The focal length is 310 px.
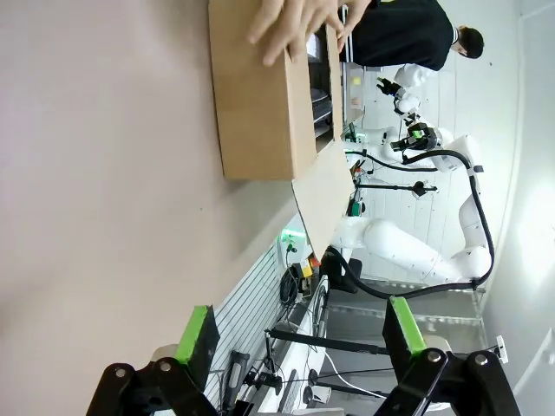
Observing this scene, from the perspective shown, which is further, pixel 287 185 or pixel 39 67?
pixel 287 185

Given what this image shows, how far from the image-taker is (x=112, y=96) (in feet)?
0.789

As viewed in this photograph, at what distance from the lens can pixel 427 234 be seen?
11.164 ft

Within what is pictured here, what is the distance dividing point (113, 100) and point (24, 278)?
16.8 cm

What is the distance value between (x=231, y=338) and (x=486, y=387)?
0.806 m

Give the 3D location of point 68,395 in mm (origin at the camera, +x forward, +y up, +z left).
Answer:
(202, -164, 187)

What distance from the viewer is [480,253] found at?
80.8 centimetres

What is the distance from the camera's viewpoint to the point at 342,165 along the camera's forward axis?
2.222ft

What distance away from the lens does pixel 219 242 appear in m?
0.444

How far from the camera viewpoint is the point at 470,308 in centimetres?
344.4

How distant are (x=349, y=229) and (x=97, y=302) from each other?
2.818 ft

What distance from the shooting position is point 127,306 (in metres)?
0.281

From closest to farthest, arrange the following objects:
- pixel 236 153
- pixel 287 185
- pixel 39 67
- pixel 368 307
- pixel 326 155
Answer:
pixel 39 67 < pixel 236 153 < pixel 326 155 < pixel 287 185 < pixel 368 307

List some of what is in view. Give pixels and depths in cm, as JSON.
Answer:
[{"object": "box", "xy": [259, 96], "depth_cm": 37.3}]

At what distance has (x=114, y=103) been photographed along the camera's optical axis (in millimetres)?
244

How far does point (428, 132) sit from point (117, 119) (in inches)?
38.02

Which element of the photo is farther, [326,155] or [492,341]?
[492,341]

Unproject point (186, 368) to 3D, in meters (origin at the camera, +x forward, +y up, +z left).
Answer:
(0.099, -0.055, 0.032)
